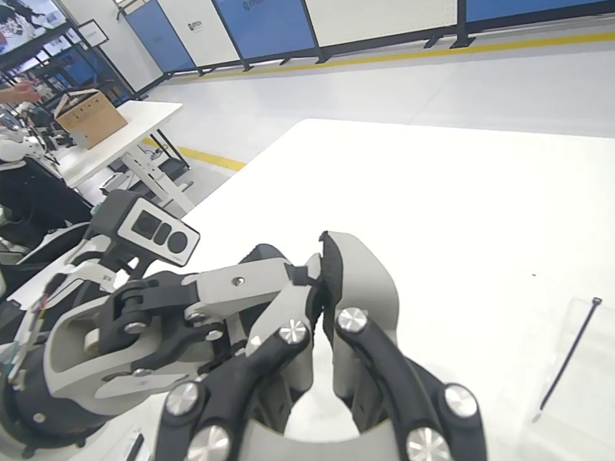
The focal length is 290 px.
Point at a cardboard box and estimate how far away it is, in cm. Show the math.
Pixel: (88, 116)
Endpoints: (68, 132), (107, 99)
Span in pixels = √((107 - 68)² + (132 - 99)²) = 51 px
Real span ≈ 23.9 cm
Distance = focal length × real span / span in pixels = 290 × 23.9 / 51 = 135.9 cm
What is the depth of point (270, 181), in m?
0.537
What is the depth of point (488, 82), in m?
1.631
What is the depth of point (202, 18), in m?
3.343
